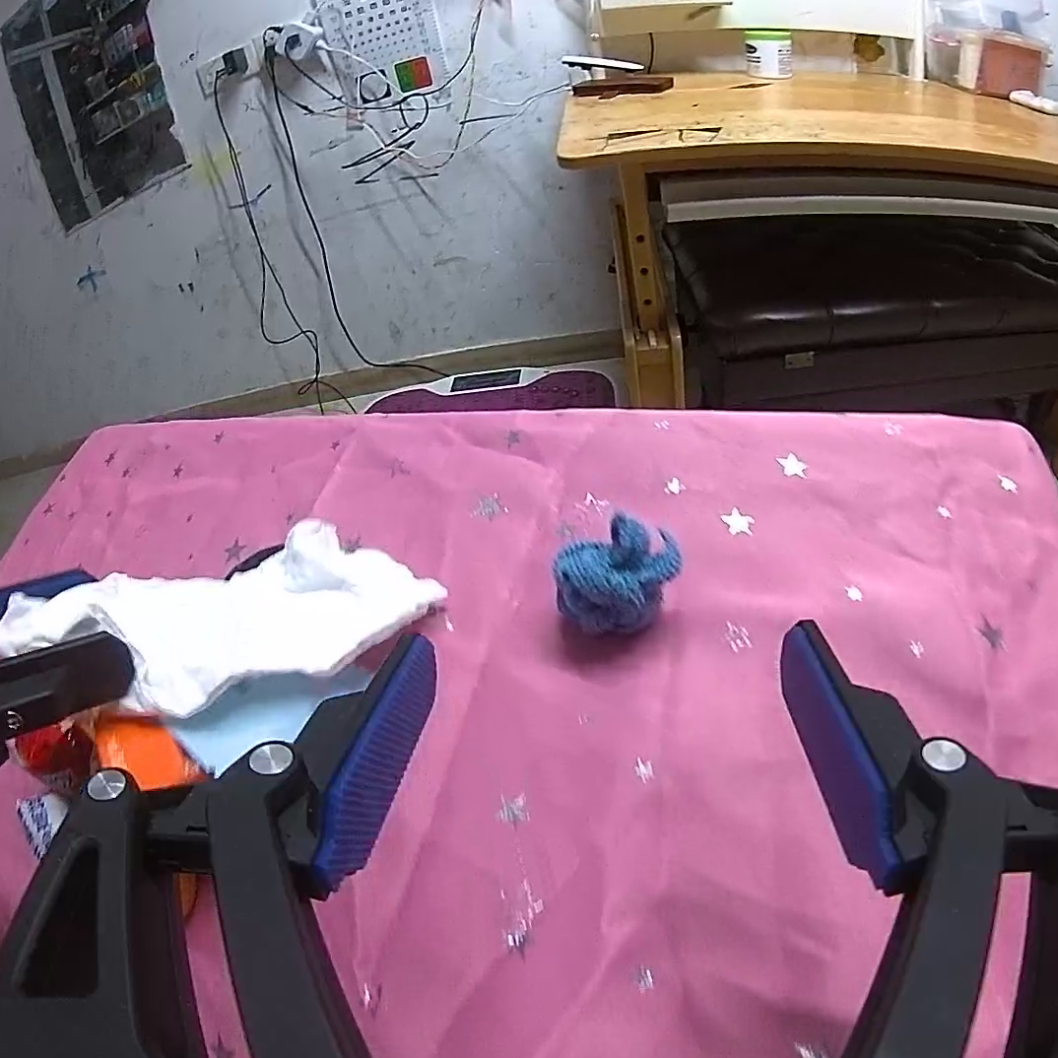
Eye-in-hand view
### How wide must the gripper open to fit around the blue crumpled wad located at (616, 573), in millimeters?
34 mm, roughly.

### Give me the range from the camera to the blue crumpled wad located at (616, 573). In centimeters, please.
Roughly 16.8 cm from the viewpoint.

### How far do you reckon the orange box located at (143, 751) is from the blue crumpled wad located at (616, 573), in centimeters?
Close to 13.8 cm.

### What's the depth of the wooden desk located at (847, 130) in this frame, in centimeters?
Around 62.4 cm.

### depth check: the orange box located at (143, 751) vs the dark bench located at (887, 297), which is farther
Farther: the dark bench

